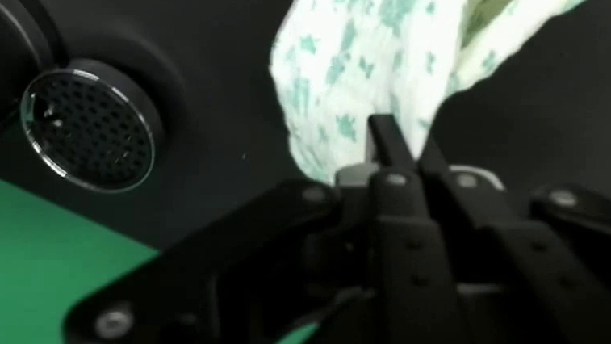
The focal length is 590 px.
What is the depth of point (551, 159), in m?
0.325
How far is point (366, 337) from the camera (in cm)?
8.5
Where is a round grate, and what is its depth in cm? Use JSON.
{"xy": [89, 119], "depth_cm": 36.0}
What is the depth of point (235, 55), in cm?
34.5
